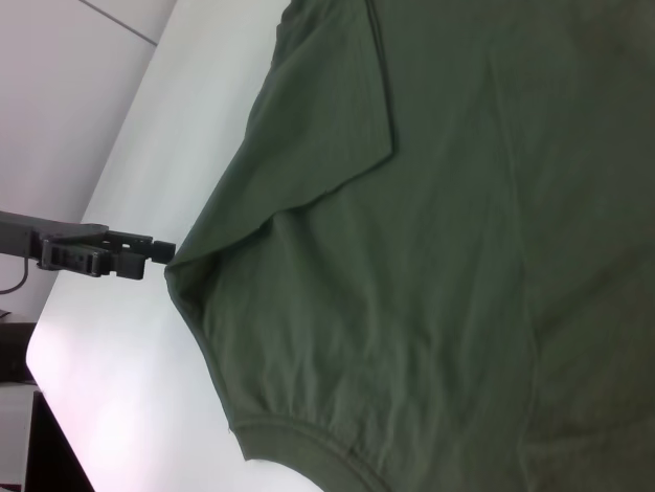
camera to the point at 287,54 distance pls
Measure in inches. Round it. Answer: approx. 21 in
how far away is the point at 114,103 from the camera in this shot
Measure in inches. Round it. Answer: approx. 33 in
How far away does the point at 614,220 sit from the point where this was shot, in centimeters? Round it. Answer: approx. 27 cm
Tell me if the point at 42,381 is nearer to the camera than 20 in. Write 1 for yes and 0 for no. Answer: 0
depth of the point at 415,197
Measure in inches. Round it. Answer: approx. 15 in
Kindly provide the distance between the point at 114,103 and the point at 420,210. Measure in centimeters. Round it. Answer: approx. 61 cm
